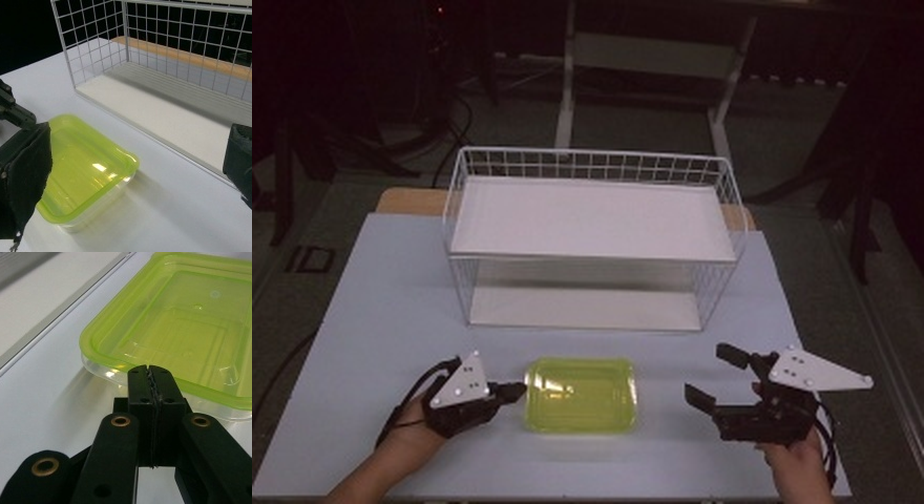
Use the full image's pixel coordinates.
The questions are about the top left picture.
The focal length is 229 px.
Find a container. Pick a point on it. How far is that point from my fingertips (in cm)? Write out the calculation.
Where the fingertips would meet: pixel (133, 139), depth: about 11.2 cm
Container: pixel (84, 168), depth: about 30.6 cm
Ahead = object depth - fingertip depth = 30.6 - 11.2 = 19.4 cm
Right of the fingertips: about -5.0 cm
Down from the fingertips: about 5.1 cm
Total distance = sqrt(ahead^2 + right^2 + down^2) = sqrt(19.4^2 + (-5.0)^2 + 5.1^2) = 20.7 cm
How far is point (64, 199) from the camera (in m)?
0.277
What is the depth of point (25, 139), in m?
0.077
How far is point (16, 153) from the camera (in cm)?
6.8
